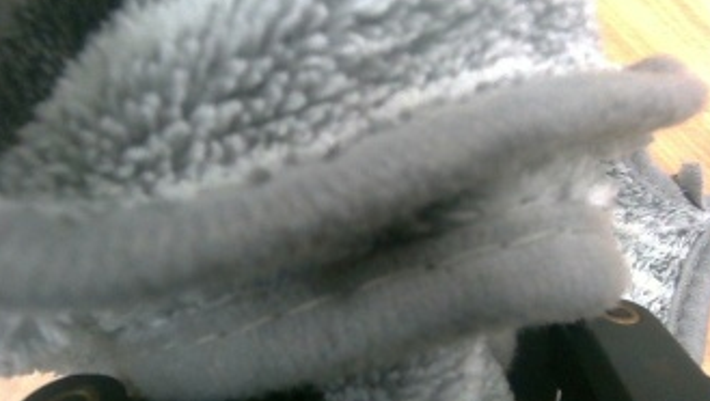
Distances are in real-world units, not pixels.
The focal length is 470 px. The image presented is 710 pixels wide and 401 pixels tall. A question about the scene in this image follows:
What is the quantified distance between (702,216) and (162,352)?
17.0 centimetres

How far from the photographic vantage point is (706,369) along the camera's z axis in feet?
0.471

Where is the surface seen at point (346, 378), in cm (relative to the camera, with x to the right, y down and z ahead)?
(-0.1, 2.4, 6.2)

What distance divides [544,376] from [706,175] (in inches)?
5.22

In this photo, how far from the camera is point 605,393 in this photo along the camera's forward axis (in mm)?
61

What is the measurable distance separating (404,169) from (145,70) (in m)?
0.033

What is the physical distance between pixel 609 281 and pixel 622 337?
0.016 metres

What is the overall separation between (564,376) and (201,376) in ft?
0.177

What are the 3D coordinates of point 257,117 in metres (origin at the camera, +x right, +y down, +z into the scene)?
(-0.012, -0.010, 0.057)

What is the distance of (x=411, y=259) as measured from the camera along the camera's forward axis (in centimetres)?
6.0

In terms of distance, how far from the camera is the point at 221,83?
0.056m

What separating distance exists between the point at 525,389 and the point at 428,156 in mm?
45

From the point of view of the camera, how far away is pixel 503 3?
0.188 feet

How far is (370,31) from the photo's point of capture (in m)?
0.056

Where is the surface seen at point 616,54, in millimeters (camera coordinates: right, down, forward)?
(100, -56, 177)

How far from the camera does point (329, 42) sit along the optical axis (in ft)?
0.181

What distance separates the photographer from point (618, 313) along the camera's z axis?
0.073 metres

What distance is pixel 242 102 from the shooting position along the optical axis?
5.6 cm
